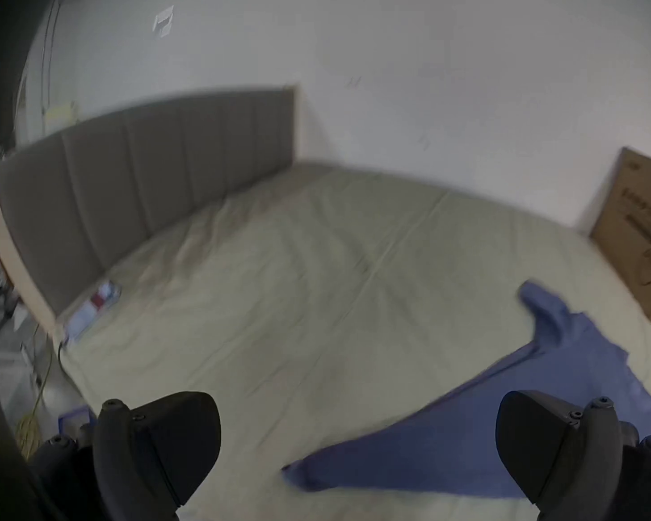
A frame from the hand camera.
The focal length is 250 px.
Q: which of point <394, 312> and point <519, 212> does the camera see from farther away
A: Point <519, 212>
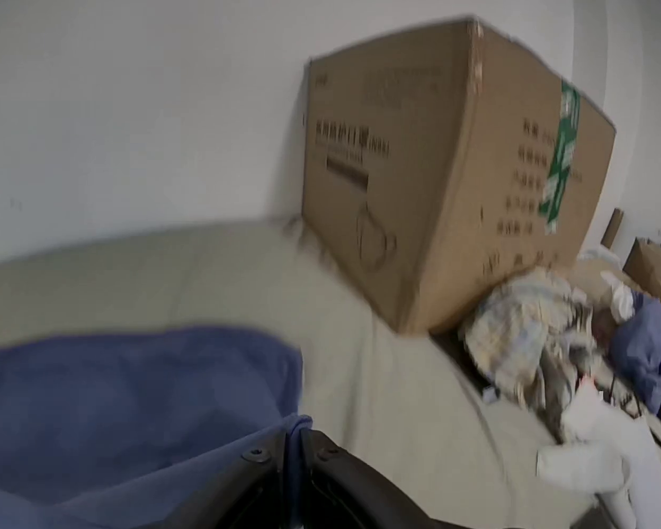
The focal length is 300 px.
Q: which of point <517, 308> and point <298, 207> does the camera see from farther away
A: Point <298, 207>
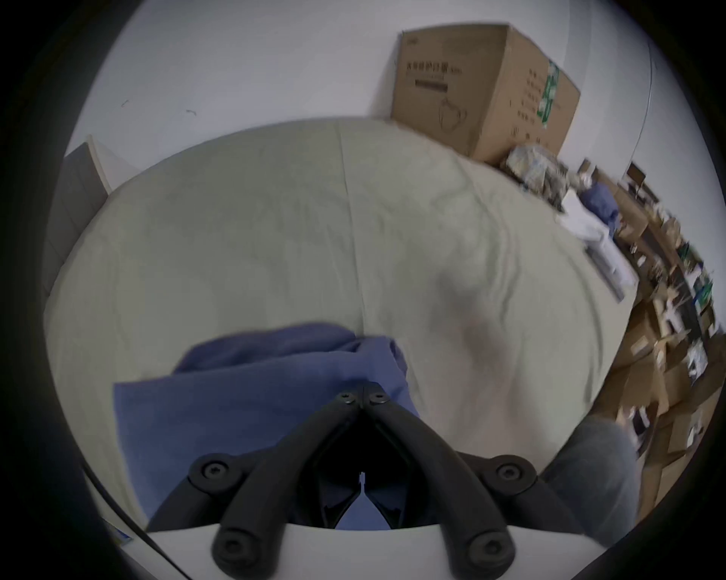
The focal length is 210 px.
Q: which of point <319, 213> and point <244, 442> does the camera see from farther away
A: Point <319, 213>
